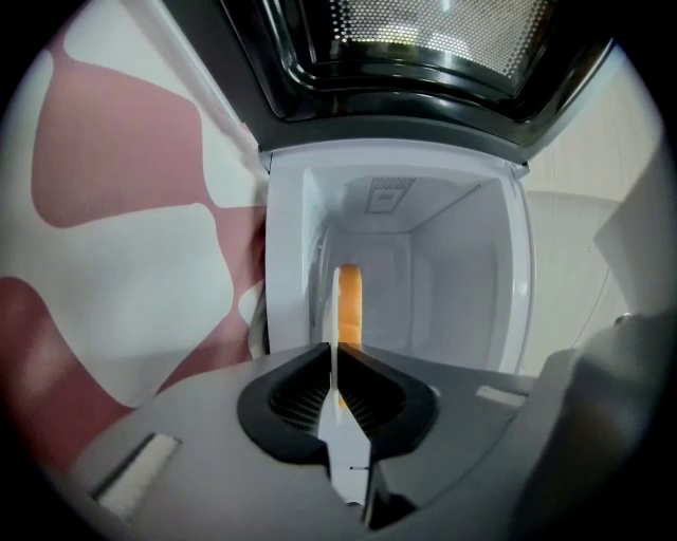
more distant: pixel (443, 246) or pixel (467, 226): pixel (443, 246)
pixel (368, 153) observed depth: 11 cm
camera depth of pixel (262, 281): 13 cm
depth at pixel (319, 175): 13 cm
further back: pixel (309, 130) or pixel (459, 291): pixel (459, 291)
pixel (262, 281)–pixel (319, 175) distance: 11 cm
